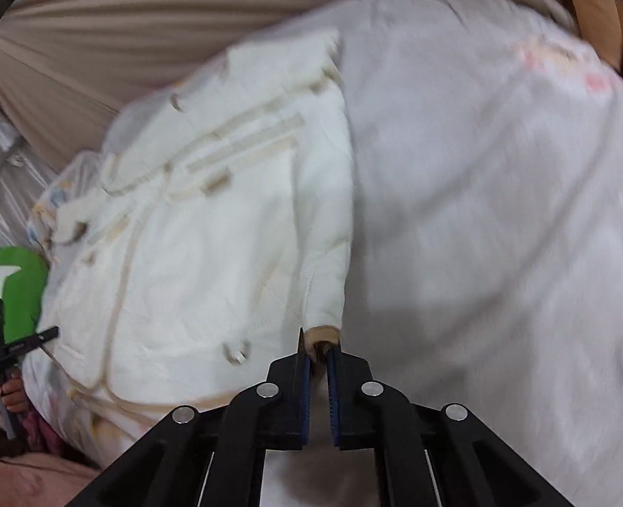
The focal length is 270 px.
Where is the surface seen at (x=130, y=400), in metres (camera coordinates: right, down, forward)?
(-0.153, 0.119, 0.166)

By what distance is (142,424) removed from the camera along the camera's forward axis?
150 millimetres

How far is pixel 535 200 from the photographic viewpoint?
0.122 m

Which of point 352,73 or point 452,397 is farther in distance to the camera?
point 352,73

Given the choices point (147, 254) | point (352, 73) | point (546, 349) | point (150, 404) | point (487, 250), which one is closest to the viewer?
point (546, 349)

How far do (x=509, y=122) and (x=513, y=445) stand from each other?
220mm

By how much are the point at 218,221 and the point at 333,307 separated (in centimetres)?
14.5

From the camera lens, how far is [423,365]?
110 millimetres

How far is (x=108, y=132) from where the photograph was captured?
2.175ft

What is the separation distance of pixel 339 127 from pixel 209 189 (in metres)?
0.135

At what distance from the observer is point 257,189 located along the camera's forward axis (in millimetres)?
217

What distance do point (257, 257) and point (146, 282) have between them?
0.428 ft

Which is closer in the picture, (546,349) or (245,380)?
(546,349)

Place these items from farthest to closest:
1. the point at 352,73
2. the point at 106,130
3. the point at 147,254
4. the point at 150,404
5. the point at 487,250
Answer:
the point at 106,130, the point at 352,73, the point at 147,254, the point at 150,404, the point at 487,250

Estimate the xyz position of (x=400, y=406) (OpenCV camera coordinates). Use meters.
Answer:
(0.026, 0.044, 0.066)

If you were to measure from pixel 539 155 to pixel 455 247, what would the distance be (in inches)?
4.21

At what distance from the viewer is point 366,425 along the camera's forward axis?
0.211 feet

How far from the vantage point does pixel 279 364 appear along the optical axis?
9.2cm

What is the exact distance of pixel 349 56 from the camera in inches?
12.84

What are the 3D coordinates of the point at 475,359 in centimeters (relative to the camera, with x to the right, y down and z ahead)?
(7.5, 4.7, 10.1)

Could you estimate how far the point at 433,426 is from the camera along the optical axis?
0.206 feet

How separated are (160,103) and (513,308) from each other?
0.866 m

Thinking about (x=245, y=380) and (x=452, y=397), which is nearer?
(x=452, y=397)
